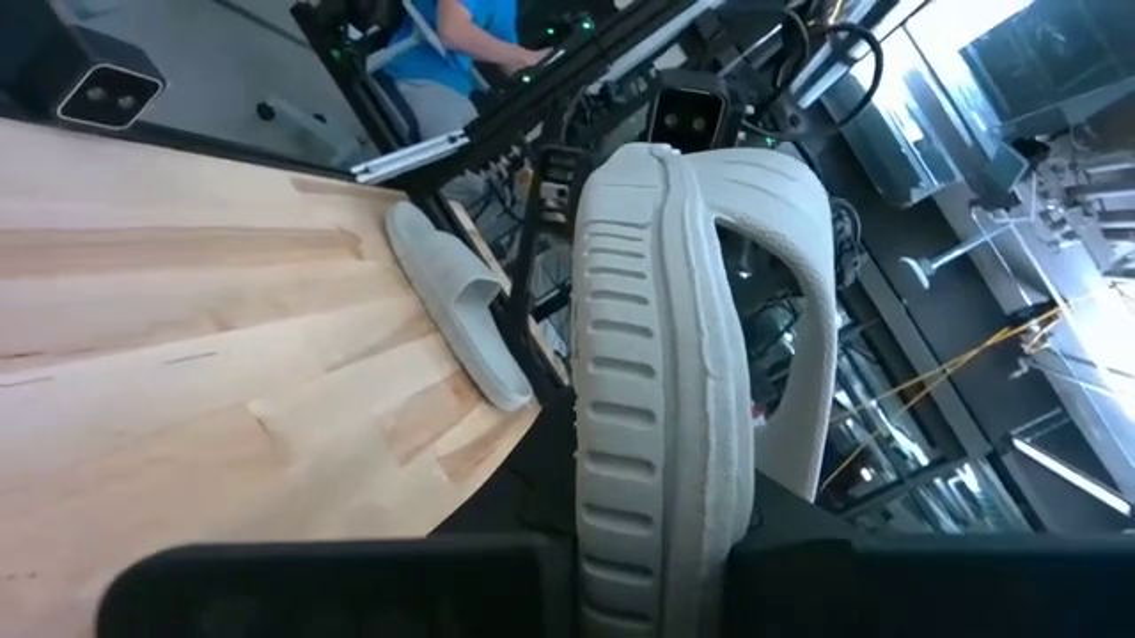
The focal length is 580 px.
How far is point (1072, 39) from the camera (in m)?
2.09
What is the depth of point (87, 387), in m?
0.26
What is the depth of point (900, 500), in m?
4.03
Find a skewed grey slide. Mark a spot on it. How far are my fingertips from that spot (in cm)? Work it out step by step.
Where the fingertips would meet: pixel (620, 411), depth ≈ 10.9 cm
Skewed grey slide: pixel (451, 277), depth ≈ 59.9 cm
Ahead = object depth − fingertip depth = 59.9 − 10.9 = 49.0 cm
Right of the fingertips ≈ -12.8 cm
Down from the fingertips ≈ -5.5 cm
Straight-line distance = √(ahead² + right² + down²) = √(49.0² + (-12.8)² + (-5.5)²) = 50.9 cm
